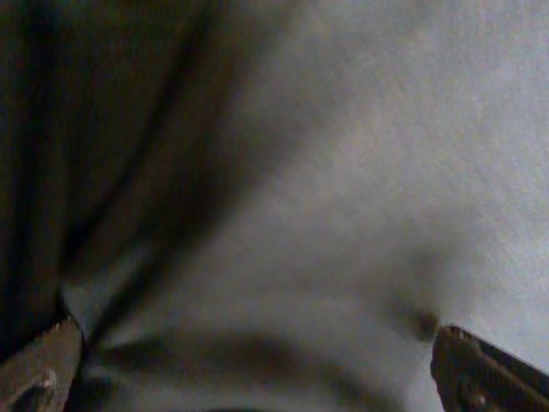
Before approaching the cloth at 284,175, the arm must first move 0.7 centimetres to the right and 3.9 centimetres up.
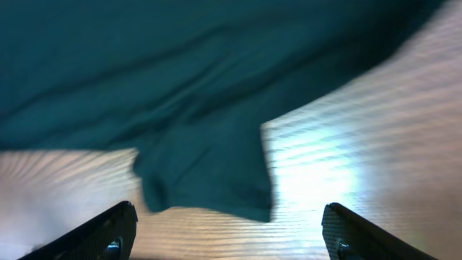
Before approaching the cloth at 157,76, the arm must first move 6.9 centimetres to the left and 2.4 centimetres up.
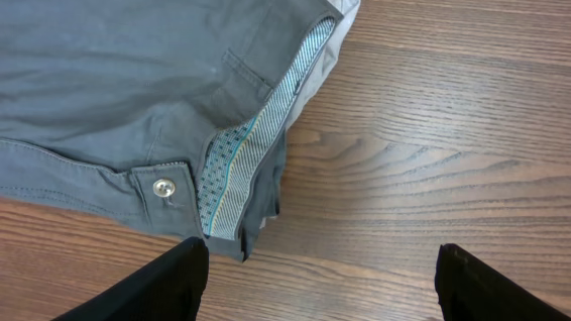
Before approaching the cloth at 151,43, the arm must first move 12.6 centimetres to the left and 3.0 centimetres up.
